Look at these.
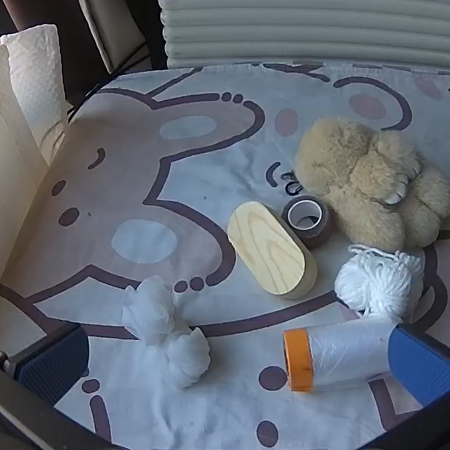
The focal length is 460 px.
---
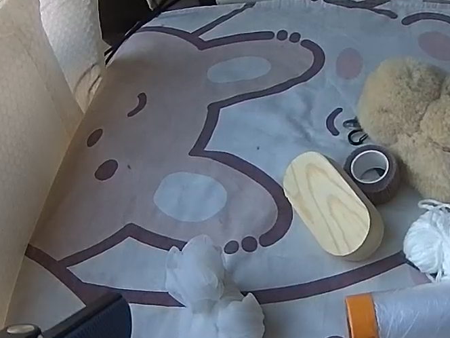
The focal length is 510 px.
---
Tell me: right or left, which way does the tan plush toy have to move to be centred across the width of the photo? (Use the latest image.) Left.
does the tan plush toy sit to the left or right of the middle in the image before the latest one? Right.
